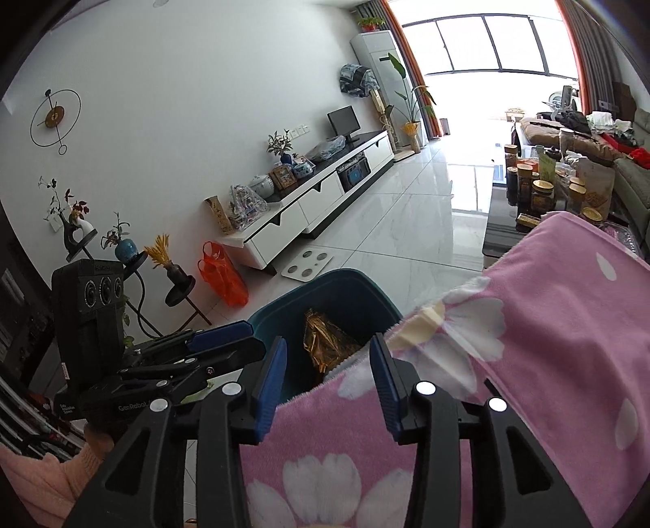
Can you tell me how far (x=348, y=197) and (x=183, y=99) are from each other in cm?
153.3

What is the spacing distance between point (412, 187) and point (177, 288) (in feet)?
6.322

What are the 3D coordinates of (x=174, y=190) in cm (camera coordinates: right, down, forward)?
(-97.5, -57.4, 129.8)

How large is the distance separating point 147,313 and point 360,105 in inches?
116.69

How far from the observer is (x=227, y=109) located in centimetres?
139.6

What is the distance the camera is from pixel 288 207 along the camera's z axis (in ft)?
5.206

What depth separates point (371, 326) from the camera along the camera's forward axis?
349 mm

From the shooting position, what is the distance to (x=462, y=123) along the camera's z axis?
2973 mm

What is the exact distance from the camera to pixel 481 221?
52.01 inches

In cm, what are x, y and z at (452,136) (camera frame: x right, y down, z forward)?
(175.4, -203.0, 275.4)

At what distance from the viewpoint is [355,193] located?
6.783ft

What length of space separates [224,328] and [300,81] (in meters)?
2.452

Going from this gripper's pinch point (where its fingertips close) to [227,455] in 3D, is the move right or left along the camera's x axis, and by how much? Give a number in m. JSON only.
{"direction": "left", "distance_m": 0.028}

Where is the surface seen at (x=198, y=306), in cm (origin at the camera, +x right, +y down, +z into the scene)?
(-88.9, 17.5, 154.6)

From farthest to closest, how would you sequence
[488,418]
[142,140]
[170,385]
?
[142,140], [170,385], [488,418]

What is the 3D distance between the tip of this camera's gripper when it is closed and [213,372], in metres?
0.076

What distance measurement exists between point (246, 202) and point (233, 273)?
483 millimetres

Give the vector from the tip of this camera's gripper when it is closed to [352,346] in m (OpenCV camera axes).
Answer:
(0.034, 0.057, 0.218)

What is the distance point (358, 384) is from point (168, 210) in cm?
161.4

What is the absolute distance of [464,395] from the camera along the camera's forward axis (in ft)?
0.422

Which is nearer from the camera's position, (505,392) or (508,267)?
(505,392)

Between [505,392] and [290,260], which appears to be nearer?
[505,392]

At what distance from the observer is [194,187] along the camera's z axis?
1.394 meters

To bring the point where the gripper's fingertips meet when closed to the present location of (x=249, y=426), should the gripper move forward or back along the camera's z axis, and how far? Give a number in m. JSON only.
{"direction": "back", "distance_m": 0.063}

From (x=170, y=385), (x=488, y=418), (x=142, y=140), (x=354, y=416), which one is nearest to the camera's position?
(x=488, y=418)

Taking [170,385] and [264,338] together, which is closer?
[170,385]

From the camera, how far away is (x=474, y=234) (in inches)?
49.81
